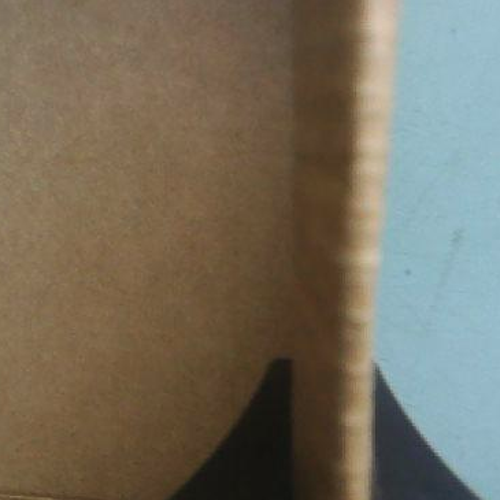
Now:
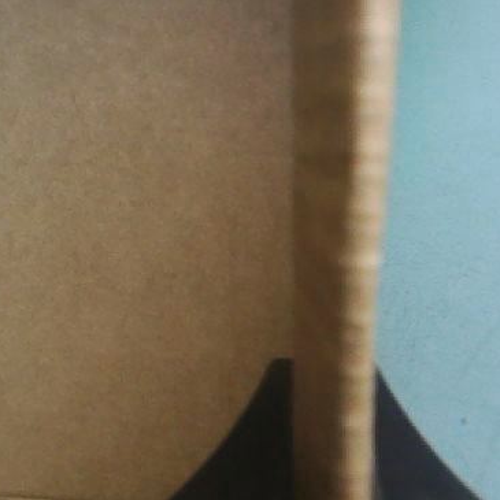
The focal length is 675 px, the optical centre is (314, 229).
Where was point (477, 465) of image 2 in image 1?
[425, 311]
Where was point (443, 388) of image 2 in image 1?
[387, 241]
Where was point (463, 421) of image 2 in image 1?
[409, 271]
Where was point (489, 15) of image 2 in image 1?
out of view
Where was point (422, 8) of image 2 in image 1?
out of view
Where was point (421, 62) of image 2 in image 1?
out of view
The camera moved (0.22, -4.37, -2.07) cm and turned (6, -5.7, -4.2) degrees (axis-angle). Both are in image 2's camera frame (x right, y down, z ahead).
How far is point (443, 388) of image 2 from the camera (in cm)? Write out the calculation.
Same point in image 1: (387, 241)
Lens distortion: small
Without the rotation = (387, 241) rotated by (-6, 5.7, 4.2) degrees = (453, 321)
Parallax in y = 321 - 388 = -67 px
Pixels from centre = 321 - 229 = 92 px
Depth = (focal length · move down - pixels from centre · move ahead) / parallax = (675 · (-4.37) - 92 · (-2.07)) / (-67) = (-2949.75 - (-190.44)) / (-67) = -2759.31 / (-67) = 41.2 cm
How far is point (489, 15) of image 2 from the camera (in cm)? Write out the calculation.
Same point in image 1: out of view, so can't triangulate
Estimated depth ≈ 54.5 cm
